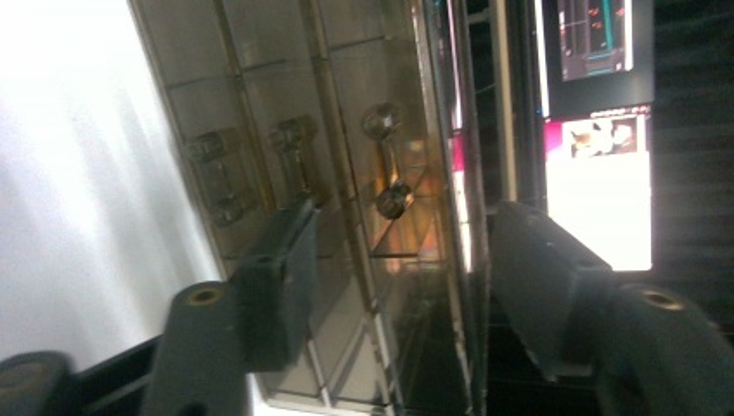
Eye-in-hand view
Quick one: depth of the lit screen @ column 598, row 130? It may not be in the frame, in which case answer "none".
Approximately 58.5 inches

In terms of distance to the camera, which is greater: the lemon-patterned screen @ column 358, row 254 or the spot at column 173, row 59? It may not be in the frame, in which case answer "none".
none

Identify the one closer to the camera: the spot at column 44, row 250 or the spot at column 218, row 253.
The spot at column 44, row 250

